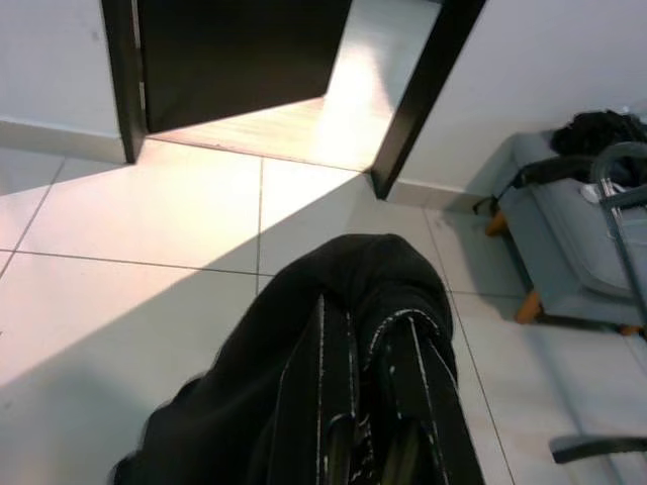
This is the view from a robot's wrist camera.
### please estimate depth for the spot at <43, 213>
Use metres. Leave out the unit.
1.006

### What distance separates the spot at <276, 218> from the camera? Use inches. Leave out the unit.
47.3

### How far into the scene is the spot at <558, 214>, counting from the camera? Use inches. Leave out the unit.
39.7

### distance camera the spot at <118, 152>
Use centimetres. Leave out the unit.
113.9

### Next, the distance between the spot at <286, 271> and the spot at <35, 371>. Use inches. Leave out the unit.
36.1

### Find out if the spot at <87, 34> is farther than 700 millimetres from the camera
Yes.

